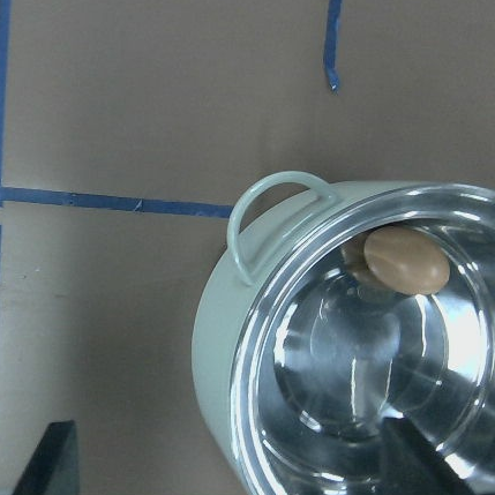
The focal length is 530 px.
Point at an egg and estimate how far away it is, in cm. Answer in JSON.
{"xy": [405, 260], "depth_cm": 37.0}
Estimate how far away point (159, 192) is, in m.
0.412
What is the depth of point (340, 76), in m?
0.421
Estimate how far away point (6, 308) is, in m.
0.404
